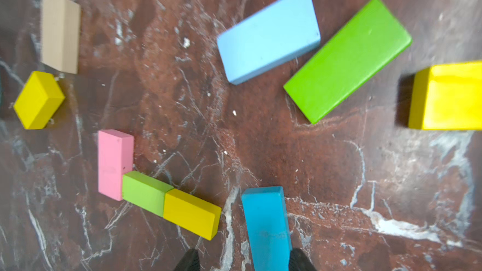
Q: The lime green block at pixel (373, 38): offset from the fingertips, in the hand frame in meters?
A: 0.068 meters to the right, 0.096 meters up, 0.049 meters forward.
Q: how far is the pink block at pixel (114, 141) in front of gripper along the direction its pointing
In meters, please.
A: 0.093 meters.
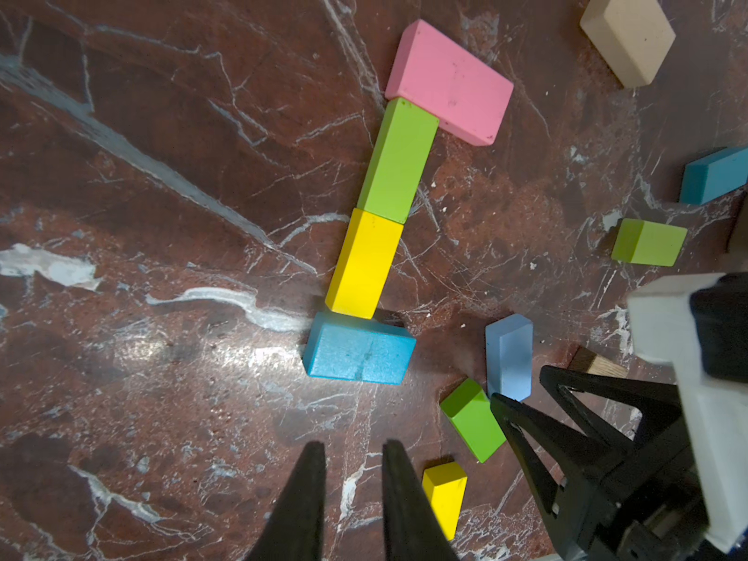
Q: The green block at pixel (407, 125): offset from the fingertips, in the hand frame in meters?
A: 0.025 meters to the right, 0.082 meters up, 0.100 meters forward.
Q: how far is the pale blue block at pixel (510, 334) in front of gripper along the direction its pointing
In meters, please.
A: 0.110 meters.
